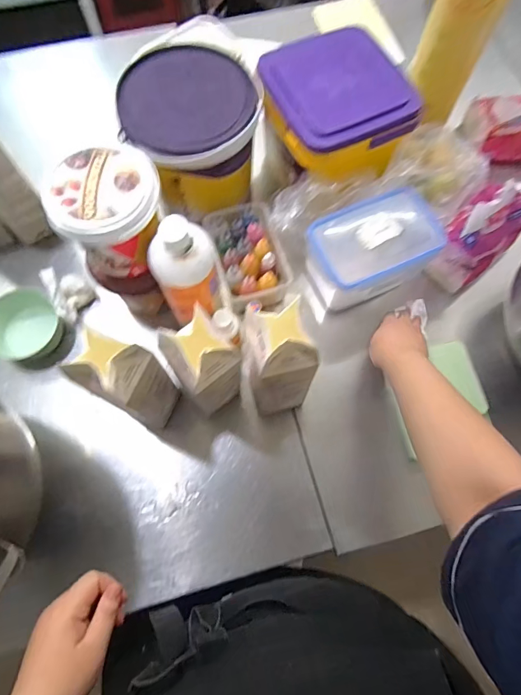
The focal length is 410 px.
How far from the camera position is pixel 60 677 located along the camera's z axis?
0.346 m

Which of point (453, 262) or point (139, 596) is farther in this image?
point (453, 262)

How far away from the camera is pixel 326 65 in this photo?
26.04 inches

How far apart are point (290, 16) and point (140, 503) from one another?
3.440 feet

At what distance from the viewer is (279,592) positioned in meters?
0.460

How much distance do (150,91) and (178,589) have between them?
2.334ft

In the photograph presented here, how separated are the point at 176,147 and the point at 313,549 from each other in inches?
24.63

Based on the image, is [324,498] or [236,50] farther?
[236,50]

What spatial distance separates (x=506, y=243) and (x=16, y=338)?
83.5 cm

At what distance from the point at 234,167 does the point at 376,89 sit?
0.244 metres

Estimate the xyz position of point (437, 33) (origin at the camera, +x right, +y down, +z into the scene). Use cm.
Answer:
(28.5, -50.4, 68.6)

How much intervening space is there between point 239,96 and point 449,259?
412 millimetres

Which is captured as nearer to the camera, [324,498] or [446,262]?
[324,498]

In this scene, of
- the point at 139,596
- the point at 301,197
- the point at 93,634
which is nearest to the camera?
the point at 93,634

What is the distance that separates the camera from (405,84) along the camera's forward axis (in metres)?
0.643

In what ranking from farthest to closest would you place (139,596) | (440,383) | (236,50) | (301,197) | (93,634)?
1. (236,50)
2. (301,197)
3. (139,596)
4. (440,383)
5. (93,634)

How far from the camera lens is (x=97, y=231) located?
1.571 feet

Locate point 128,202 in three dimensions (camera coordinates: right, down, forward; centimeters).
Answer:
(-15.2, -16.4, 47.9)

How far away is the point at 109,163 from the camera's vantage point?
49.4 cm

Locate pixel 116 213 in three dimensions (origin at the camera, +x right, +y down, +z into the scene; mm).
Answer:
(-163, -151, 473)

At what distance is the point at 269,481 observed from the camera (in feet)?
2.052

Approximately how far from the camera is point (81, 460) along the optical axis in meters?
0.639

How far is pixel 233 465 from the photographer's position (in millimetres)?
626
